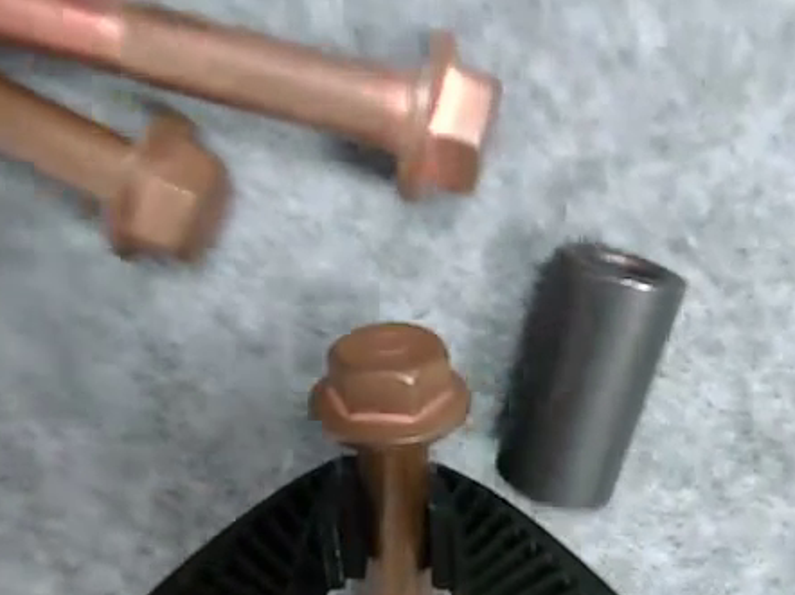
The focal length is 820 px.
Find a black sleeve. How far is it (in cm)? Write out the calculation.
Pixel: (590, 372)
Edges: (533, 498), (623, 251)
Size in pixels = sqrt((623 - 533)^2 + (498 - 251)^2) = 263 px
Actual size ≈ 3.8 cm
Distance from the camera = focal length * actual size / size in pixels = 820 * 3.8 / 263 = 11.8 cm
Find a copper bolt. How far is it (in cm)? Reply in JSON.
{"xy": [391, 408], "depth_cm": 10.9}
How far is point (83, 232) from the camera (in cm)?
12.2
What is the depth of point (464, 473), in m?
0.136
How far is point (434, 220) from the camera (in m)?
0.119
